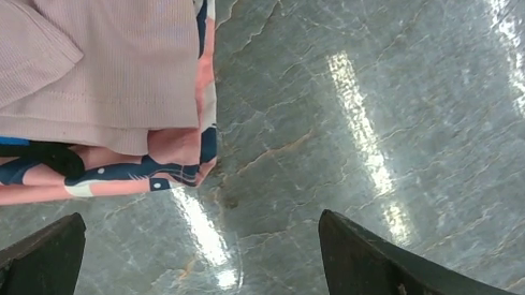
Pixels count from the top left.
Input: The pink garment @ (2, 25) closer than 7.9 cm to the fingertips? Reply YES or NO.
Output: NO
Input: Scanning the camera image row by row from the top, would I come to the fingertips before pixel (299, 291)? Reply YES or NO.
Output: YES
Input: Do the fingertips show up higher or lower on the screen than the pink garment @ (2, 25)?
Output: lower
